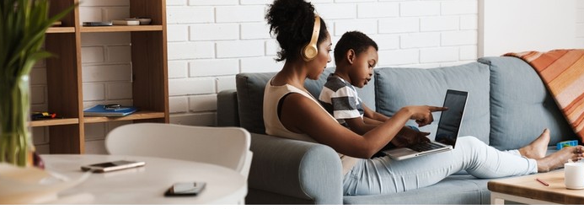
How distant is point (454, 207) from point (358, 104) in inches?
18.3

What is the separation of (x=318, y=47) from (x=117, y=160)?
1.14 metres

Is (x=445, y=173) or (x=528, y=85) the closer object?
(x=445, y=173)

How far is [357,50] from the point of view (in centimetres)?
306

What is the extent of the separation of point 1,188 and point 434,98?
2.41m

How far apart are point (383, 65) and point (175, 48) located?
100cm

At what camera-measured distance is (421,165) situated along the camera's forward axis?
312cm

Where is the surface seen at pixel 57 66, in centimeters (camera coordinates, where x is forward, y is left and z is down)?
(310, 79, -13)

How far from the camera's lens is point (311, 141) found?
9.52 feet

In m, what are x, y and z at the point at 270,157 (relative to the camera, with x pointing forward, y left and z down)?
(2.82, 0.06, 0.16)

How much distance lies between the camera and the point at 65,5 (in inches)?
117

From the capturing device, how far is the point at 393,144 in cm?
316

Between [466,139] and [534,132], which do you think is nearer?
[466,139]

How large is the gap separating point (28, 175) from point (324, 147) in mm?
1351

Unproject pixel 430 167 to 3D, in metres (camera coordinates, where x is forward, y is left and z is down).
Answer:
(3.13, -0.47, 0.21)

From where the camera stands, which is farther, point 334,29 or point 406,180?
point 334,29

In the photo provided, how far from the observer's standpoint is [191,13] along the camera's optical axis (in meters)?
3.42

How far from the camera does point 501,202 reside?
287 centimetres

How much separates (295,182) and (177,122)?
852 mm

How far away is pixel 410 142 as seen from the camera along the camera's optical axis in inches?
124

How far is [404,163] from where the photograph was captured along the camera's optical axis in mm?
3099
